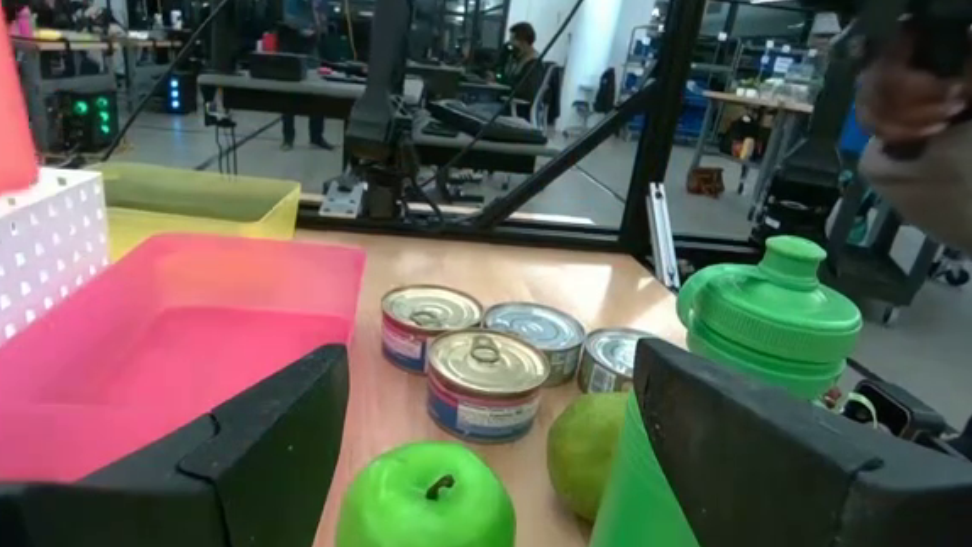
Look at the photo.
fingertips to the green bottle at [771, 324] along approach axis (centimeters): 5.8
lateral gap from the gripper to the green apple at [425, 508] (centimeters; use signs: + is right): -1.6
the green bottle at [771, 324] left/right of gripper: right
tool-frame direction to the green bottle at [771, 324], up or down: down
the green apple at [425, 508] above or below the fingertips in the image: below
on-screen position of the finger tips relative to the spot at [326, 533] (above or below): above
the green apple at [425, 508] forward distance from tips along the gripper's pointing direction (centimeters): 7.5
